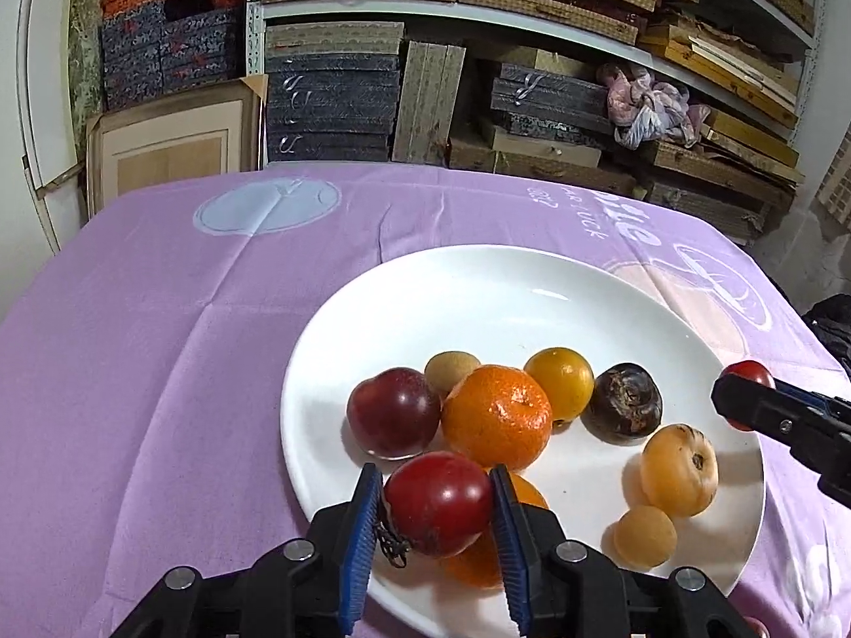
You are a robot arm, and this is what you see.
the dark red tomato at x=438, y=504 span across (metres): 0.029
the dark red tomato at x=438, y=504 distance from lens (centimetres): 9.8
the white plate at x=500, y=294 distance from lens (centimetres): 27.0
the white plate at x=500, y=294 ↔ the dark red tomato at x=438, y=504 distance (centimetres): 19.7
